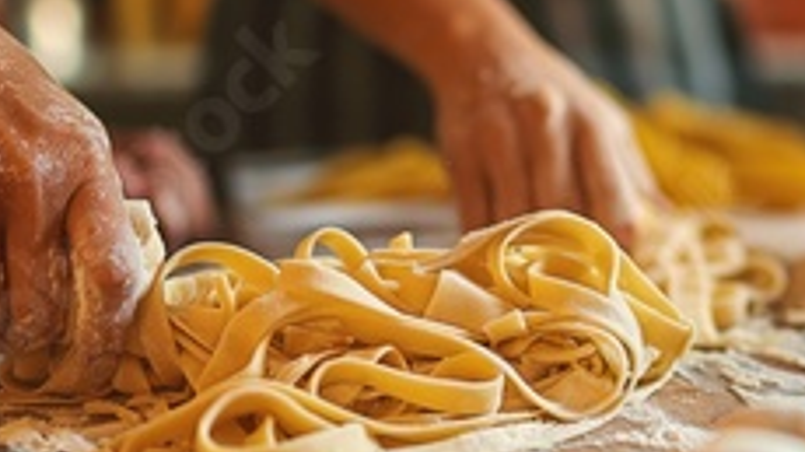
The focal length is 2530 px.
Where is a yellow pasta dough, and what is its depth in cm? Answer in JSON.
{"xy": [372, 352], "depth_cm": 88.5}
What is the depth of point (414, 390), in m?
0.865
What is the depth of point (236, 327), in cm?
88.8
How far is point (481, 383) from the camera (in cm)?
87.2
